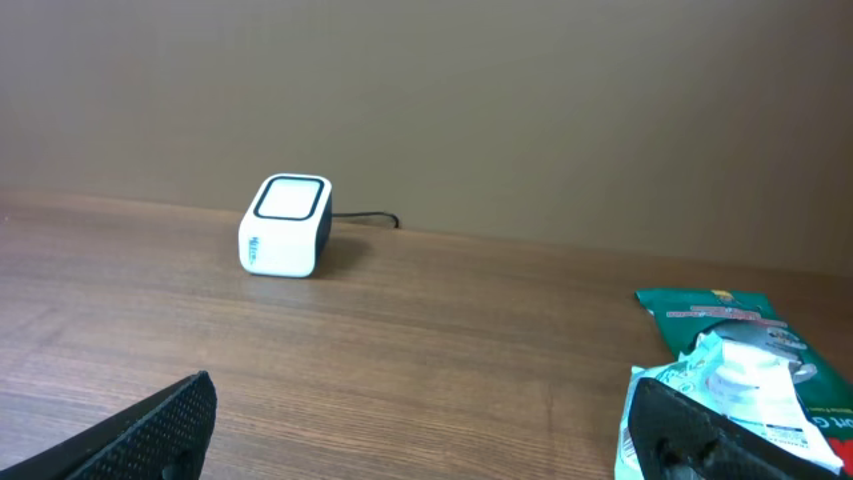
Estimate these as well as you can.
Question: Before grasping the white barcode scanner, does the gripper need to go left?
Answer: yes

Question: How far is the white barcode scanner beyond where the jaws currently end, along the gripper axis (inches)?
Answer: 15.0 in

